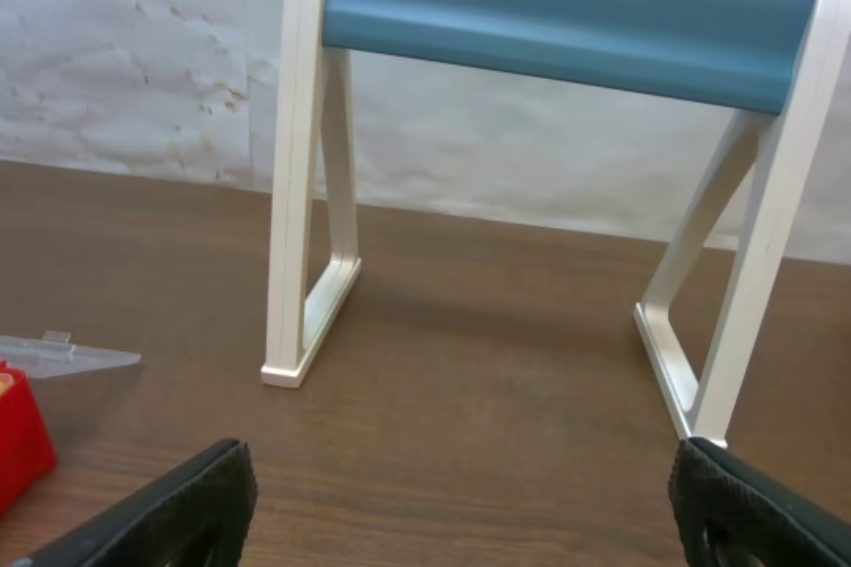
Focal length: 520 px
The lateral move that lines the hand up with the blue cloth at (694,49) is 0.12 meters right.
The blue cloth lies ahead of the gripper tips, along the gripper axis, by 0.24 meters.
In the tool frame, the up-or-down offset from the tool line to the blue cloth is 0.06 meters up.
